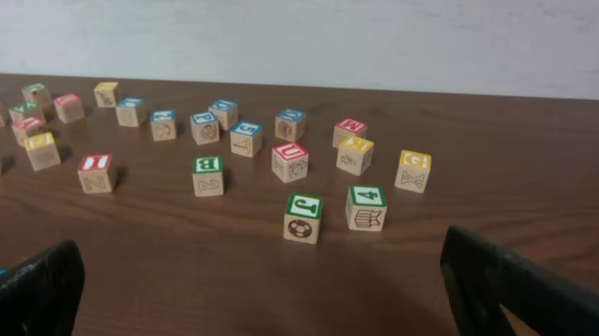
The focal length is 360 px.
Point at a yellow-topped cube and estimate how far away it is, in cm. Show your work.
Location: (415, 161)
Edges: (409, 189), (417, 153)
Apparent size = √((417 − 409)² + (189 − 153)²) = 37 px
True size ≈ 4.0 cm
Distance from the camera = focal length × true size / apparent size = 360 × 4.0 / 37 = 38.9 cm
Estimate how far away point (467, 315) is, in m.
0.084
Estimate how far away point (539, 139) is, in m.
0.463
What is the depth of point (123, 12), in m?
0.602
